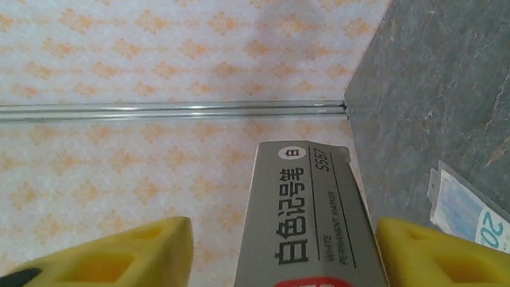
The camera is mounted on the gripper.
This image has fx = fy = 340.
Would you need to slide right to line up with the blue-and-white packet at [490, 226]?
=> Yes.
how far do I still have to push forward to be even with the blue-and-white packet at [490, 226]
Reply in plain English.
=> The blue-and-white packet at [490, 226]: 19.3 cm.
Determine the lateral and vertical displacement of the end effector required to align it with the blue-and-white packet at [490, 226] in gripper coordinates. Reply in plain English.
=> It's 21.5 cm to the right and 19.6 cm down in the gripper's frame.
